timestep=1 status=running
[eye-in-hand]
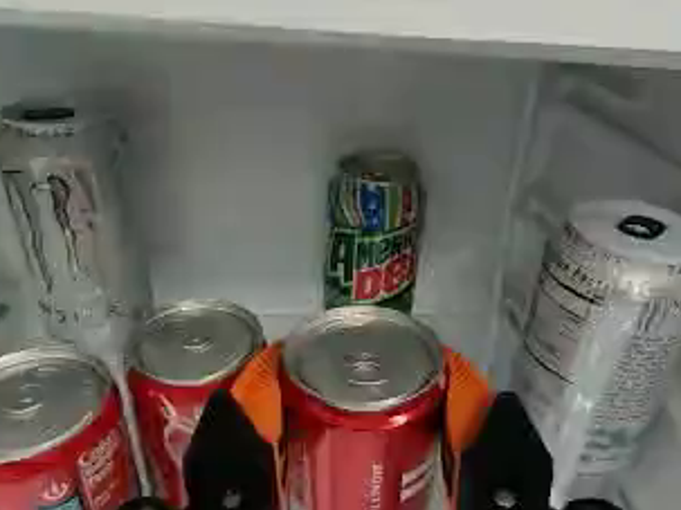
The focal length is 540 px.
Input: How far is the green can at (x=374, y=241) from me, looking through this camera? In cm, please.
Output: 34.7
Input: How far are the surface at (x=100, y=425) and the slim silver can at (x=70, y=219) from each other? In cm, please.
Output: 14.9
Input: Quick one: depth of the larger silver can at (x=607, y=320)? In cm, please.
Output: 20.5
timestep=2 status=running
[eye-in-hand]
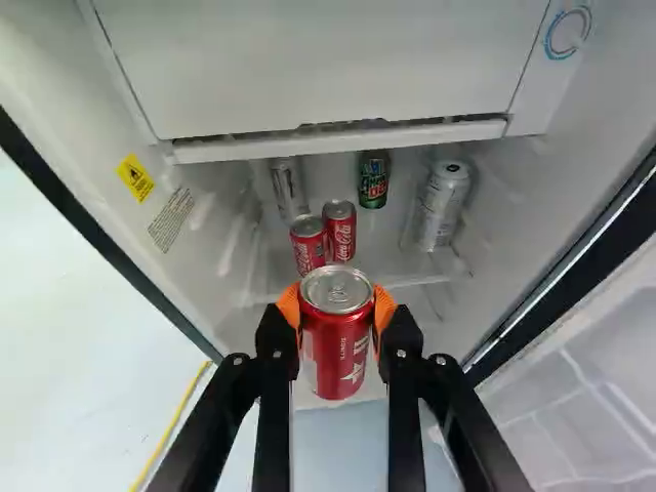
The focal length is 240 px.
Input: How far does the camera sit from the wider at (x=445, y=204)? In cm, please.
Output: 38.6
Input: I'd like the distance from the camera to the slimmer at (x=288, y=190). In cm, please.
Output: 47.0
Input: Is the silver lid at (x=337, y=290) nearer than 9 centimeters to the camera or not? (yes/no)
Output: No
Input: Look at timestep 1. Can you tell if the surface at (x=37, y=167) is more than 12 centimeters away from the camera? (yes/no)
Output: Yes
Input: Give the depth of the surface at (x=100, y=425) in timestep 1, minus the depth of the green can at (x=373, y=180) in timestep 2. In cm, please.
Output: -32.4
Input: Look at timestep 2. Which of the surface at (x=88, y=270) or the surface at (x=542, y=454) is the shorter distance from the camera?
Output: surface at (x=542, y=454)
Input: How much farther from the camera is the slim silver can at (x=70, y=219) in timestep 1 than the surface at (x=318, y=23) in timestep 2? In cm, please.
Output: 12.5
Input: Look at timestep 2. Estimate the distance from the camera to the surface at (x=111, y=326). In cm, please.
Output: 80.6
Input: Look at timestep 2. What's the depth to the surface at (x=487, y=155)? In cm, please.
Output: 34.2
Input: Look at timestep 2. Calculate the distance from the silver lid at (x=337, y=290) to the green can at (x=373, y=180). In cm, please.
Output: 39.1
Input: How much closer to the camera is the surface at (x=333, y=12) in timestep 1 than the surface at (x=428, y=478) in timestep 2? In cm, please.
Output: 44.9
